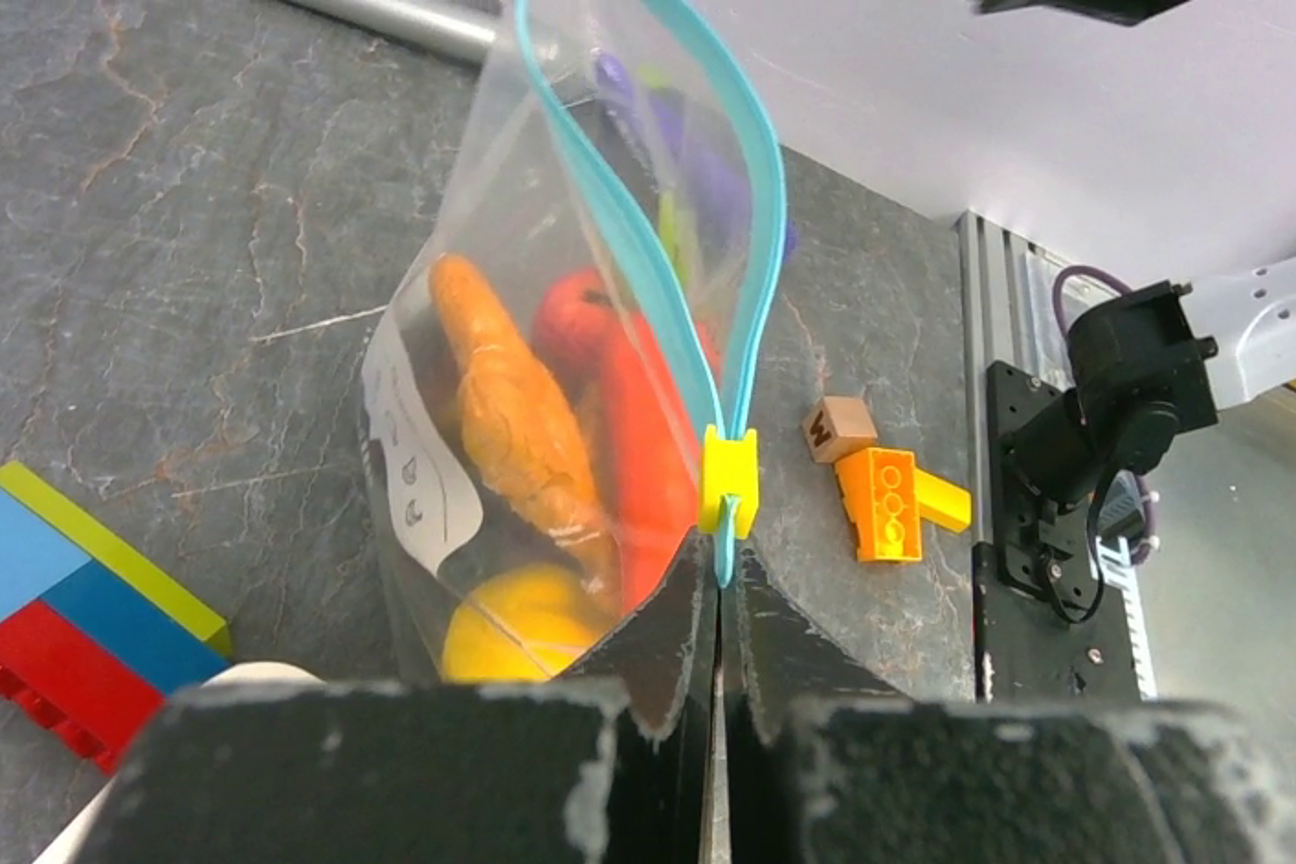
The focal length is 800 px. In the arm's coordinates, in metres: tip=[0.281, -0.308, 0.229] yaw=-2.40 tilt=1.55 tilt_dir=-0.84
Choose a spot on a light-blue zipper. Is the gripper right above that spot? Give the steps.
Light-blue zipper: at (720, 553)
Spot straight below the gripper: (528, 812)
Error right in the picture ≈ -0.008 m, after correcting for the viewing angle (in raw pixels, the point is right of the landing spot)
Error up in the picture ≈ -0.016 m, after correcting for the viewing angle (in raw pixels, the point is above the landing spot)
Picture right, in the arm's axes = (cos(yaw), sin(yaw)) = (cos(-2.40), sin(-2.40)) = (-0.737, -0.675)
Picture up, in the arm's axes = (-sin(yaw), cos(yaw)) = (0.675, -0.737)
Move = error right * picture right + error up * picture up = -0.008 * (-0.737, -0.675) + (-0.016) * (0.675, -0.737) = (-0.005, 0.017) m
Goal = tip + move = (0.281, -0.308) + (-0.005, 0.017) = (0.276, -0.291) m
Distance to move = sqrt((-0.005)^2 + 0.017^2) = 0.018 m
Lined up (within 0.02 m)? 0.018 < 0.02, so yes
